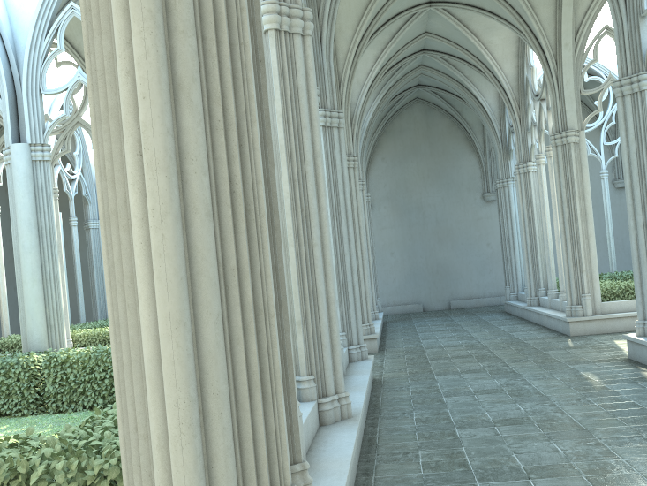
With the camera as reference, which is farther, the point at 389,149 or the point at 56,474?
the point at 389,149

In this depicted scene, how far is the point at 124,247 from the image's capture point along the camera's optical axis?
3169 mm

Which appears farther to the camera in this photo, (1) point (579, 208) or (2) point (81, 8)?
(1) point (579, 208)

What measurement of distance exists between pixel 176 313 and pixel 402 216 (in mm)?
26113

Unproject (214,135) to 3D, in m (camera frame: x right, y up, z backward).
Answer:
(-0.44, 0.43, -3.15)

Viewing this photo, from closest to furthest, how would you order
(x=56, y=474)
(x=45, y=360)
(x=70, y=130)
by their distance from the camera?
(x=56, y=474), (x=45, y=360), (x=70, y=130)

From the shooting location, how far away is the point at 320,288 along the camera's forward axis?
6941mm

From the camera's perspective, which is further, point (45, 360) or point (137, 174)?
point (45, 360)

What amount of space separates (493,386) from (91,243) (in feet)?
57.2

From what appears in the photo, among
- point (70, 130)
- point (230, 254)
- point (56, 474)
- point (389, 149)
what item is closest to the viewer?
point (230, 254)

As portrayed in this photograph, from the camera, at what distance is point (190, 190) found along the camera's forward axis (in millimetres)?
3048

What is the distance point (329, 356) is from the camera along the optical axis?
22.8 feet

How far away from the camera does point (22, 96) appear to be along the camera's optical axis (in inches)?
481

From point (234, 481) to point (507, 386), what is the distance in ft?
25.0

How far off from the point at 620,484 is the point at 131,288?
3963mm

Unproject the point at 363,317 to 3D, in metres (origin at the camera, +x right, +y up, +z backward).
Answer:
(0.82, -1.54, -16.06)

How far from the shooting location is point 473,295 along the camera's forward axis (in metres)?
28.5

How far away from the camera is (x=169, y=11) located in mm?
3077

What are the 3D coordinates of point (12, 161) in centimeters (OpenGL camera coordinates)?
(-470, 123, -1186)

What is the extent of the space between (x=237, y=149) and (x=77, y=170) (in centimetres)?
2208

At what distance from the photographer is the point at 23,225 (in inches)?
464

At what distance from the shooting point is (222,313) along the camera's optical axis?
10.1 feet

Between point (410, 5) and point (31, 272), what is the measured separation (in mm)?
10674
